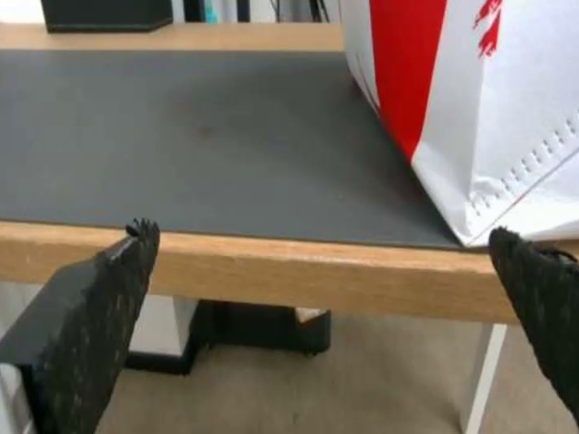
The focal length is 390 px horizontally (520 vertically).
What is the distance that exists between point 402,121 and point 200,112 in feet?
0.720

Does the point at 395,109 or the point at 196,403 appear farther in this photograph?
the point at 196,403

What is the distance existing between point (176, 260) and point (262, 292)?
2.02 inches

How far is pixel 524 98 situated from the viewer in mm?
186

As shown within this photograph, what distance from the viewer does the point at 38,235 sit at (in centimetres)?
23.5

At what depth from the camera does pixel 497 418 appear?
1.089 metres

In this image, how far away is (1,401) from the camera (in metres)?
0.065

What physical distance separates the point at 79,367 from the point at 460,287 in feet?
0.615

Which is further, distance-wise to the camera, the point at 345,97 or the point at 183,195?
the point at 345,97

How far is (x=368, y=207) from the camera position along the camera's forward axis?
246 mm

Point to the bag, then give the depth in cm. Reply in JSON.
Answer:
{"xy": [530, 84], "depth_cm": 18.4}

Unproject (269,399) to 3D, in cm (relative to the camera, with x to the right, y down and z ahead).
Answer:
(-5.8, 39.9, 112.7)

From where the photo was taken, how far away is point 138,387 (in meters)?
1.166

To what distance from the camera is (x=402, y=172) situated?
0.280m

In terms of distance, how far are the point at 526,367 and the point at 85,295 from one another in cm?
143.9

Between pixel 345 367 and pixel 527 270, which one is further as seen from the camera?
pixel 345 367

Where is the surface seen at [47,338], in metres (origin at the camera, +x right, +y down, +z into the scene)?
(-0.047, 0.018, 0.075)

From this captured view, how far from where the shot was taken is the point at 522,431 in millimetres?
1062
